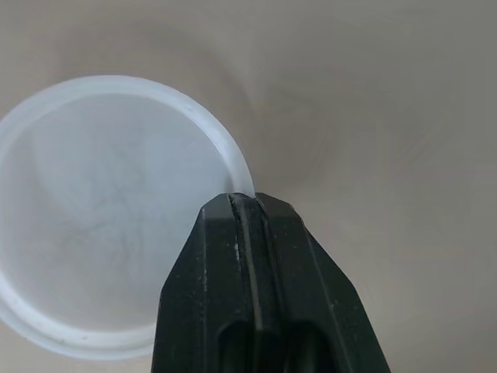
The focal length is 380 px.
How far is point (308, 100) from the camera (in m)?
0.105
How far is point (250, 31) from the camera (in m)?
0.103
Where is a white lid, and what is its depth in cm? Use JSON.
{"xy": [90, 184], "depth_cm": 10.0}
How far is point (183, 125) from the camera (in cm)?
9.7
